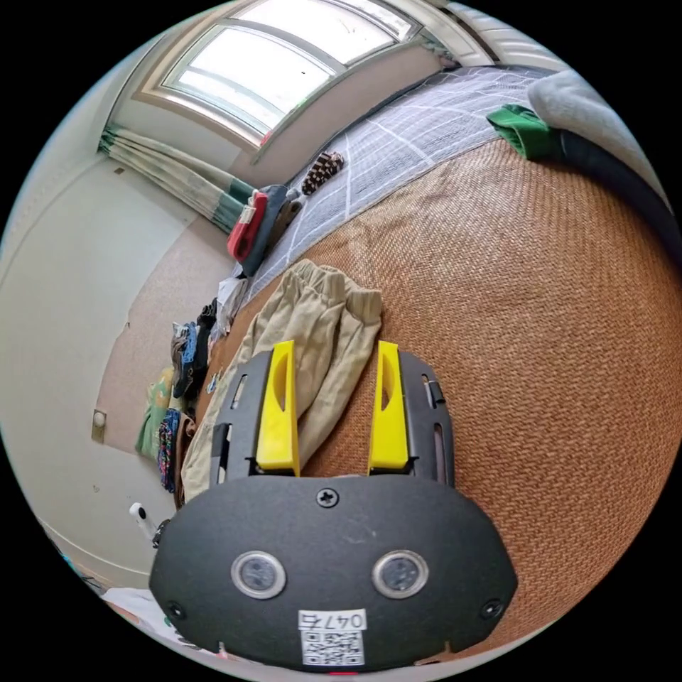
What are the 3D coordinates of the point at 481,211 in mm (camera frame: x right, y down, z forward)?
(170, -169, 179)

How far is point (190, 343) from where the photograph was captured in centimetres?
85.7

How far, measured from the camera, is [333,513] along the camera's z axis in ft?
0.136

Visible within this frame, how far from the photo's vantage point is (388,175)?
368mm

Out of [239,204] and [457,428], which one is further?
[239,204]

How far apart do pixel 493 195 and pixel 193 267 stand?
7.037 ft

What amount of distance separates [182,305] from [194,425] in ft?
4.068

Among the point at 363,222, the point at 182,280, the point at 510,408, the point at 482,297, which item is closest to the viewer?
the point at 510,408

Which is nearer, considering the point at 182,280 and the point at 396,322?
the point at 396,322

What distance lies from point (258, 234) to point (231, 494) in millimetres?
870

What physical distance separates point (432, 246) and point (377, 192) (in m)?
0.263

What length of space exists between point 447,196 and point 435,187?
4.2cm

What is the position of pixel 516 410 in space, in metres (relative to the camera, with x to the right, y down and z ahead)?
(0.128, 0.045, 0.111)

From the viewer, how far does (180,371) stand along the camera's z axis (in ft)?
2.653

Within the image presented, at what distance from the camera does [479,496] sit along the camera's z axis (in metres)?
0.104

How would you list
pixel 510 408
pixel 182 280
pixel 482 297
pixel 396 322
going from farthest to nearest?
pixel 182 280
pixel 396 322
pixel 482 297
pixel 510 408

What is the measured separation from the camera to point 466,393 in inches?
5.65

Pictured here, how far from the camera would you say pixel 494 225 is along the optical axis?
16.2 centimetres

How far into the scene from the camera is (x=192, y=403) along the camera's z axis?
2.965 ft

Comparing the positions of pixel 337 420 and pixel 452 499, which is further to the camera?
pixel 337 420

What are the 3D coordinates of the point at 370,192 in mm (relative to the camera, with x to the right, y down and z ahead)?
(64, -365, 386)

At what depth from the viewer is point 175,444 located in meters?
0.641

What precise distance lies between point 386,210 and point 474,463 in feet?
1.284
